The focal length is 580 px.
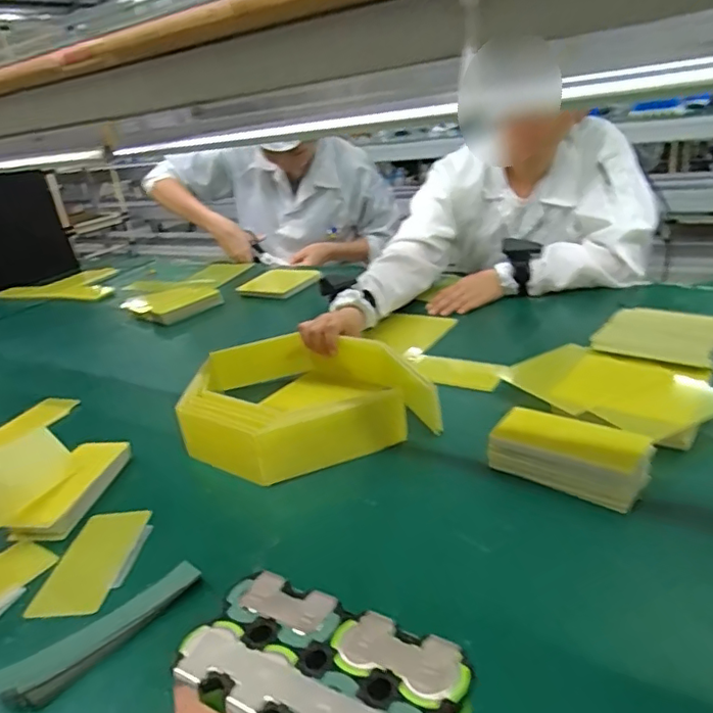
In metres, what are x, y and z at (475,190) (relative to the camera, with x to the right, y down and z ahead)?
(0.236, -0.329, 1.151)

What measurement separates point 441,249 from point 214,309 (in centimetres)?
52.4

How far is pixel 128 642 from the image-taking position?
478 mm

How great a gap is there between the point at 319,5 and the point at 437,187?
0.762 metres

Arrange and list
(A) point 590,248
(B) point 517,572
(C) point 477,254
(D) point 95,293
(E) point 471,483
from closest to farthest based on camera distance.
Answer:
1. (B) point 517,572
2. (E) point 471,483
3. (A) point 590,248
4. (C) point 477,254
5. (D) point 95,293

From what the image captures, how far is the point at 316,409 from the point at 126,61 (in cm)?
38.8

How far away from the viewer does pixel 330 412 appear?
0.657 meters

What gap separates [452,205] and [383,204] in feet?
1.714

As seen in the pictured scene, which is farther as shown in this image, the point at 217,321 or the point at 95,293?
the point at 95,293

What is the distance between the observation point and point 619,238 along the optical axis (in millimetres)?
1028

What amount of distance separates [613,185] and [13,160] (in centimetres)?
96.3

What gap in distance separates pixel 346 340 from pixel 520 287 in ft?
1.374

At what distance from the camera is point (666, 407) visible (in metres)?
0.631

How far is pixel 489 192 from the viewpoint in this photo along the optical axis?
1.135m

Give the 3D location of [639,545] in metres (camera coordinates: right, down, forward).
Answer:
(0.251, 0.168, 0.512)

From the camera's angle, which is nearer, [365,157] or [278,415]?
[278,415]

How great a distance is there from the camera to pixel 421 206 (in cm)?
115.7

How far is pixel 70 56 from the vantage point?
0.518m

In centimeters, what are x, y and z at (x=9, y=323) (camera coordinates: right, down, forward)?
(-83.9, -8.0, 140.7)

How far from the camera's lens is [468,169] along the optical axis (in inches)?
44.46

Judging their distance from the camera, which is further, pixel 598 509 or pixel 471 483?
pixel 471 483

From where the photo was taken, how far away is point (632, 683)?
16.24 inches

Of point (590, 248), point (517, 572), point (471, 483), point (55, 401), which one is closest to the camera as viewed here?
point (517, 572)
